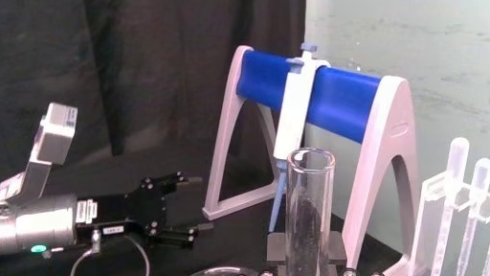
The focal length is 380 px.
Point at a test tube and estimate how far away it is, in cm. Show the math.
Pixel: (307, 266)
Endpoints: (285, 234), (328, 236)
Size in the image = sqrt((328 - 285)^2 + (236 - 234)^2) = 43 px
Real size ≈ 1.5 cm
Depth = focal length * real size / size in the image = 380 * 1.5 / 43 = 13.3 cm
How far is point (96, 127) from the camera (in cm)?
80.2
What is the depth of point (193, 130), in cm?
94.8
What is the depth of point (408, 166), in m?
0.41
